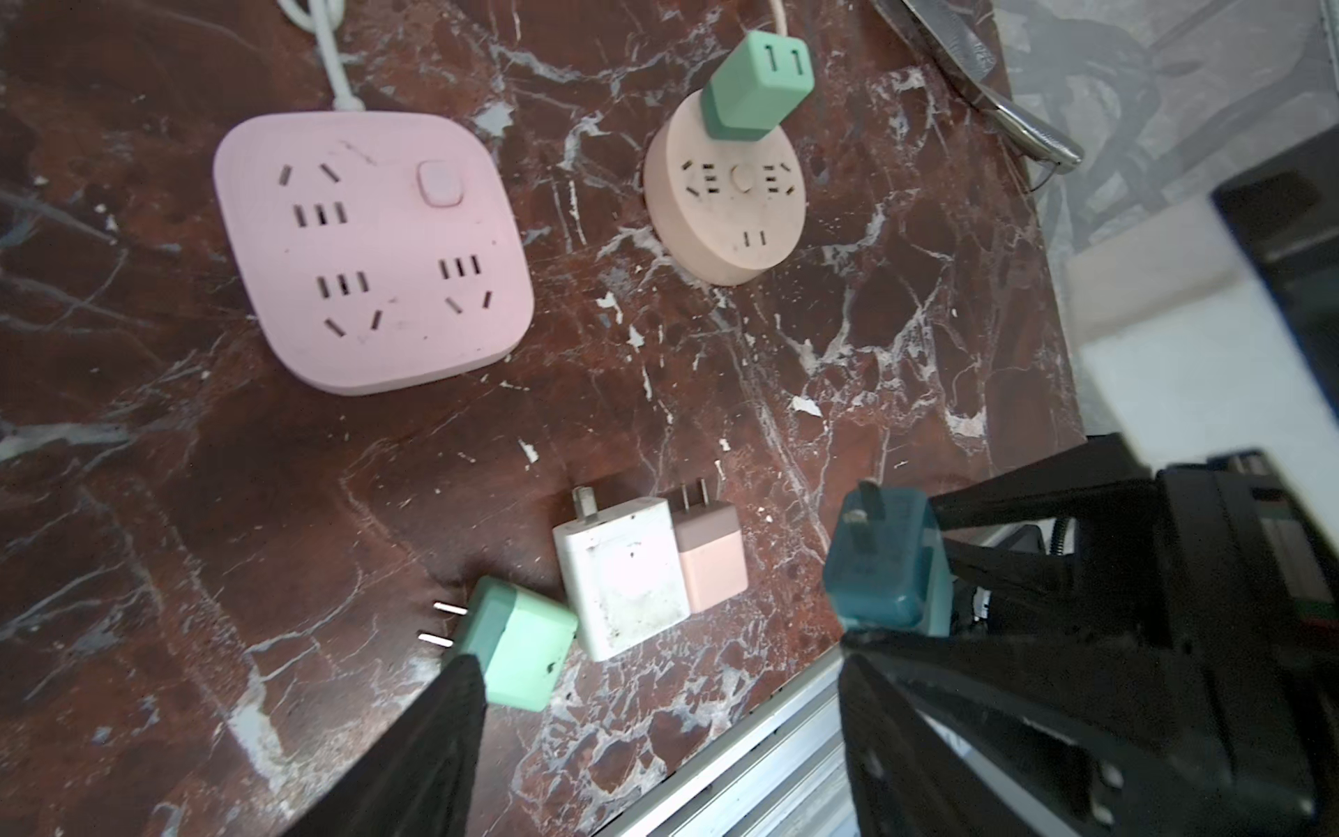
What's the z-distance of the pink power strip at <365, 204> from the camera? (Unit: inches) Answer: Close to 7.1 inches.
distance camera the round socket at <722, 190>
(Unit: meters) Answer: Depth: 0.268 meters.
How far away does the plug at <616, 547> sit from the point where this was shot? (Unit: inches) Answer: The depth is 8.6 inches.
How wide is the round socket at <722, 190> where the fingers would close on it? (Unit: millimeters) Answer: 103 millimeters or so.
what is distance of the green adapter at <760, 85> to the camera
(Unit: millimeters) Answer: 231 millimeters from the camera.
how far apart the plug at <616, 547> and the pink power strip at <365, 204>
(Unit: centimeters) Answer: roughly 16.6 centimeters
